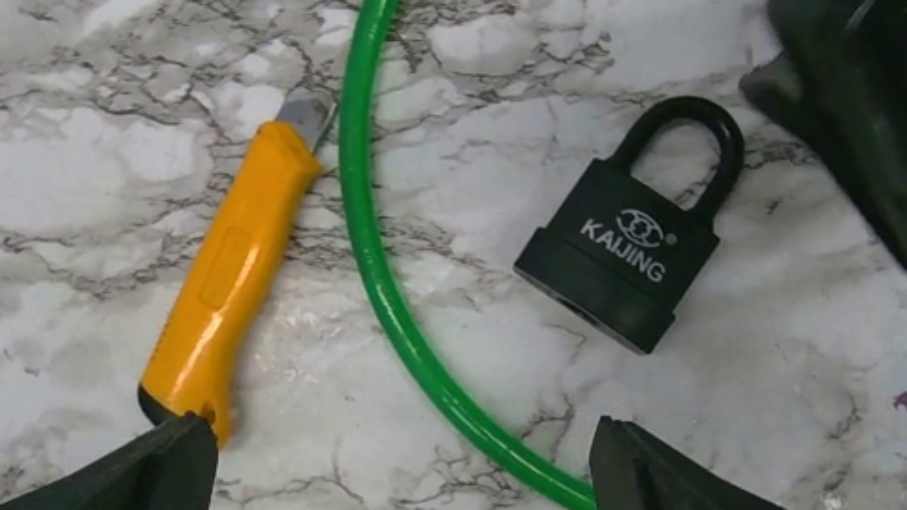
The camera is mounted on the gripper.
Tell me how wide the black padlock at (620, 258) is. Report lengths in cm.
5.1

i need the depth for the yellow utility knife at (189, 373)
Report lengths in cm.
27.4

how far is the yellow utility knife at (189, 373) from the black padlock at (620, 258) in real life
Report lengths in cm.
16.1

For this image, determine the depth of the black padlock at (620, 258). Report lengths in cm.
24.9

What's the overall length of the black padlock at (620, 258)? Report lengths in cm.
9.0

